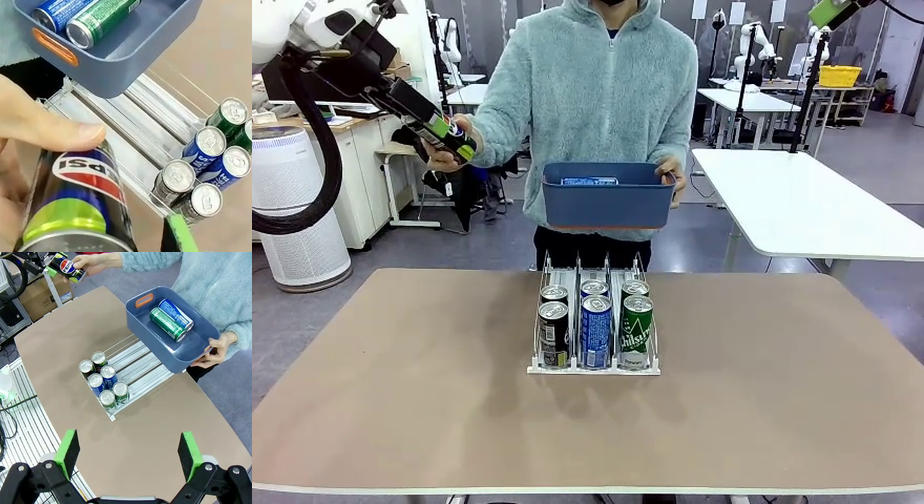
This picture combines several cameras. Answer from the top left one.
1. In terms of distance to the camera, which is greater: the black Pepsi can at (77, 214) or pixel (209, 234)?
Pixel (209, 234).
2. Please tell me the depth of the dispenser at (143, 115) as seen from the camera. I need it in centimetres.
65.9 centimetres.
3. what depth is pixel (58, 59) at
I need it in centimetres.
43.2 centimetres.
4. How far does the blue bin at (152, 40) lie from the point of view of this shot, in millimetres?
403 millimetres.
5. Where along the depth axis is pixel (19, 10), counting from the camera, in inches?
15.4 inches.
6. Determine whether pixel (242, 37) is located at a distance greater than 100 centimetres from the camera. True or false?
False.
